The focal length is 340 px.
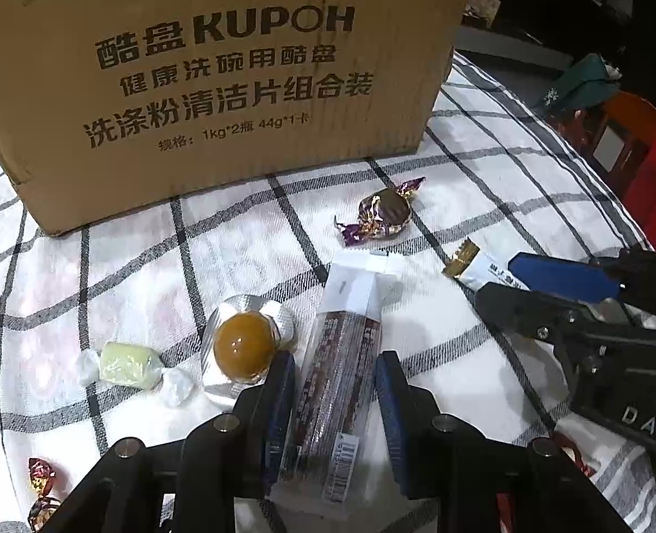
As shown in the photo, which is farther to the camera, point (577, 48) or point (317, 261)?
point (577, 48)

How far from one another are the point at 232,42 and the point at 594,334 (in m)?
0.167

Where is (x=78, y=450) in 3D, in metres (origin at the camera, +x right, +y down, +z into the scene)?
(-0.103, 0.074, 0.094)

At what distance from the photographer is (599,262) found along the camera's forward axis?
0.407 ft

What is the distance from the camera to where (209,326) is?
0.425ft

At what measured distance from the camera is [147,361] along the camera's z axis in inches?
4.47

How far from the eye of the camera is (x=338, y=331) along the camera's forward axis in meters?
0.122

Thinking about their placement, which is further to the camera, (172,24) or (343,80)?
(343,80)

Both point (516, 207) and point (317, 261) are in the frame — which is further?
point (516, 207)

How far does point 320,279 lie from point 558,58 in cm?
351.0

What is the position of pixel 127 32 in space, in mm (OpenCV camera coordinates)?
(-73, -85, 83)

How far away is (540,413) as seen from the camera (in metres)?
0.121

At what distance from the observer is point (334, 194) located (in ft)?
0.588

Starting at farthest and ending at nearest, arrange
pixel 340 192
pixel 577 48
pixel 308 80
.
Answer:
pixel 577 48 → pixel 340 192 → pixel 308 80

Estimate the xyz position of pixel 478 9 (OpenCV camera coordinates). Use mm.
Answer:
(1081, -1886, 1735)

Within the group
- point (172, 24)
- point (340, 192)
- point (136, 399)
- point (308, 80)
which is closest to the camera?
point (172, 24)

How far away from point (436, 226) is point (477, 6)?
8.680ft

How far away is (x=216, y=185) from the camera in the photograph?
16.9 cm

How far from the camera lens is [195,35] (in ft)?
0.319

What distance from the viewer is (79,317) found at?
0.125 m

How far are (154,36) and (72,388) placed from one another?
14.6cm

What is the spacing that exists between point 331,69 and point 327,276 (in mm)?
95

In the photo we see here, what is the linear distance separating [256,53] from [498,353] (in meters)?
0.167
